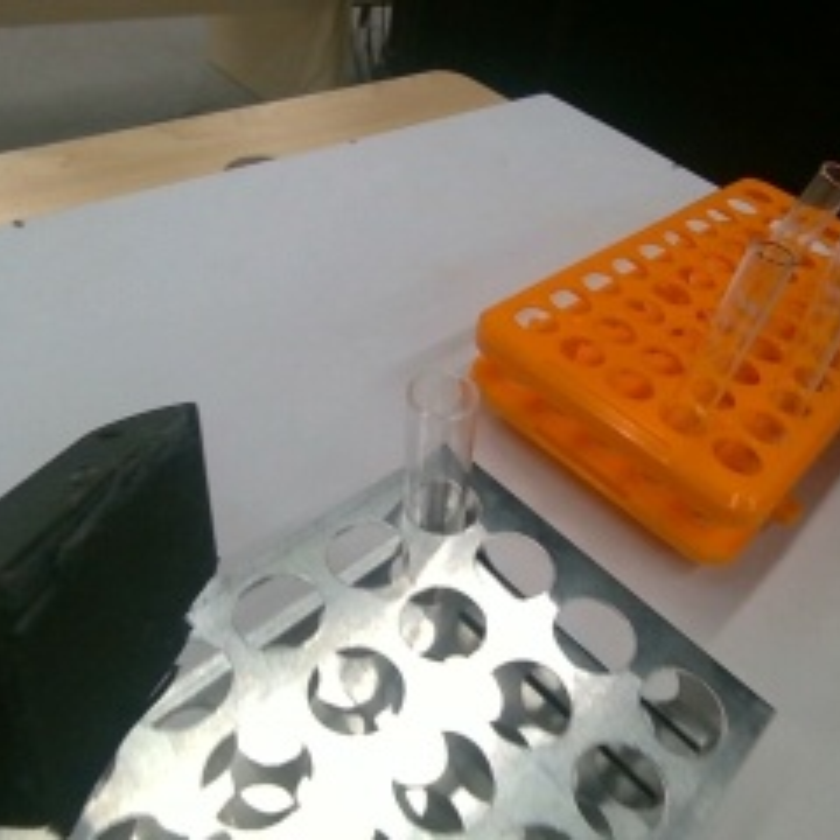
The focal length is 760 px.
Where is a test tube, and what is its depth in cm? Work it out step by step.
Pixel: (442, 393)
Opposite edges: (408, 450), (471, 452)
Apparent size = √((471 - 408)² + (452 - 450)²) = 63 px
Actual size ≈ 1.4 cm
Distance from the camera = focal length × actual size / apparent size = 760 × 1.4 / 63 = 16.9 cm
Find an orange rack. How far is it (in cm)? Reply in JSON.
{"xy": [589, 341], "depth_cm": 28.7}
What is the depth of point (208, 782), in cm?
12.8
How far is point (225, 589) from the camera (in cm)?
15.5
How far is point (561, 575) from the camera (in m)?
0.174
